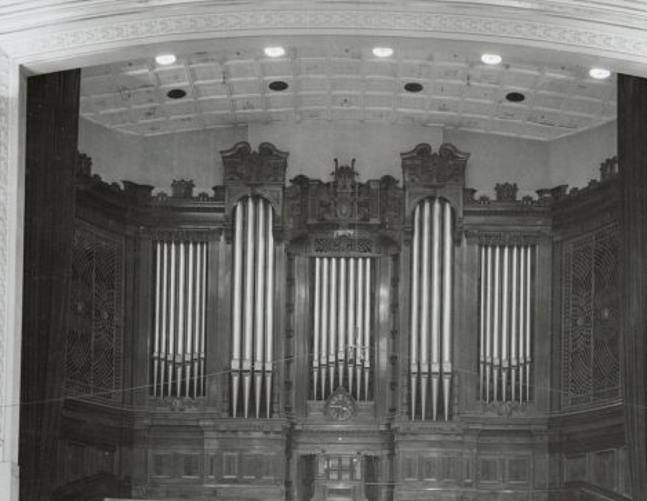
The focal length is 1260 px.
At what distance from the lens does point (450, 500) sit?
22.7m

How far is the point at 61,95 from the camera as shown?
65.6 feet

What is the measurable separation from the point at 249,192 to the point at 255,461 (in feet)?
16.8

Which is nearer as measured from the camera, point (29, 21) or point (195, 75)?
point (29, 21)

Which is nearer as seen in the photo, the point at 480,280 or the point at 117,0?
the point at 117,0

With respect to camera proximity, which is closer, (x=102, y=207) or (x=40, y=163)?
(x=40, y=163)

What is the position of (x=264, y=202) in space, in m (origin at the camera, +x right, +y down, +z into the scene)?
(-1.13, -0.91, 24.22)

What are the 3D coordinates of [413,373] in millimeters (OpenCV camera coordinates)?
(1675, 2298, 23552)

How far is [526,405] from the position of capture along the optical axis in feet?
76.8

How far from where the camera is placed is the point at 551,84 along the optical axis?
22.9 m

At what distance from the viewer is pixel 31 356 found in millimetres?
18718

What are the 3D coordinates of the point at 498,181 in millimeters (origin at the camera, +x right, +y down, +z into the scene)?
(3485, -1360, 25348)

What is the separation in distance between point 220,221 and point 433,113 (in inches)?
183

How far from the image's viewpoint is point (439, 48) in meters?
19.3

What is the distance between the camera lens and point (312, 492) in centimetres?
2334

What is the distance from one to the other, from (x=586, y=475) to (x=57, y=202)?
1039 cm

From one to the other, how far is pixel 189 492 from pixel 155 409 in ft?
5.60

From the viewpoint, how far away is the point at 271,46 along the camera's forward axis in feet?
62.5

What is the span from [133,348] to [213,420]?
2.05 m

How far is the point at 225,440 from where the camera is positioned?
23147mm

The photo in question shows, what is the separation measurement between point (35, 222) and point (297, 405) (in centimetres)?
697
